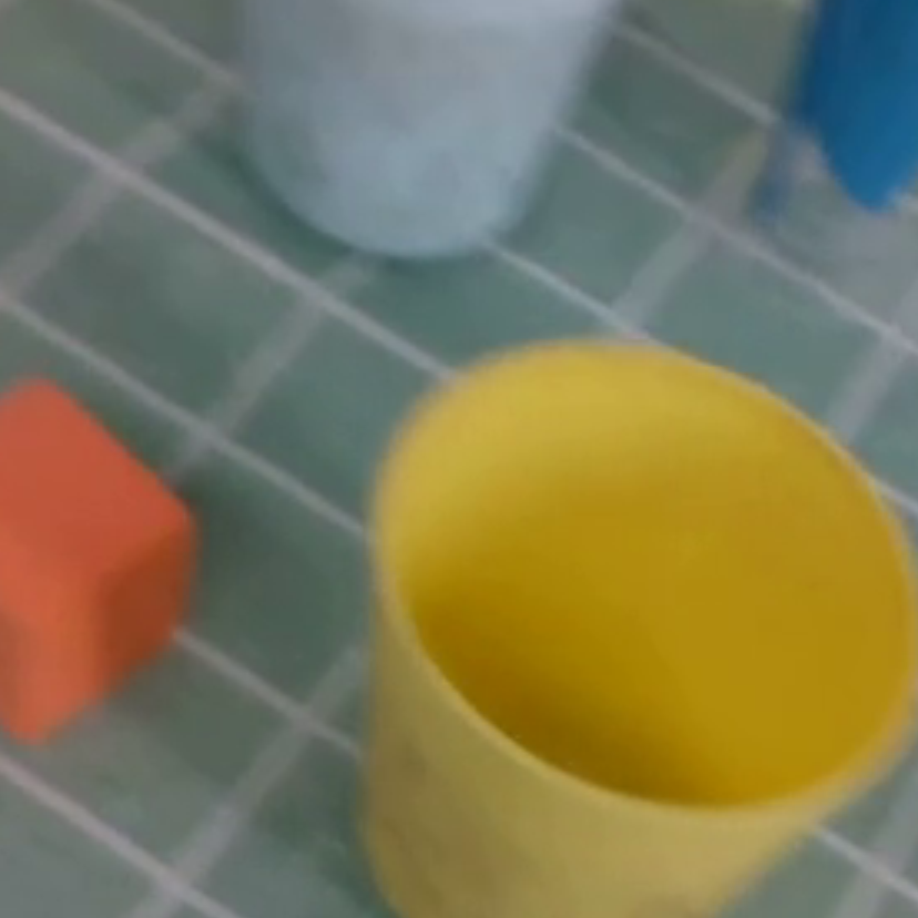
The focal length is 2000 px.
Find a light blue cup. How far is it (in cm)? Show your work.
Location: (414, 61)
Edges: (244, 59), (590, 59)
Size in the image = 590 - 244 = 346 px
Physical size ≈ 6.7 cm
Distance from the camera = focal length · physical size / size in the image = 2000 · 6.7 / 346 = 38.7 cm
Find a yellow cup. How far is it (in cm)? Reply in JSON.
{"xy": [633, 663], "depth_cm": 34.8}
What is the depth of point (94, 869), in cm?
33.6
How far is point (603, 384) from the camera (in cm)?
30.1
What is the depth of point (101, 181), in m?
0.414
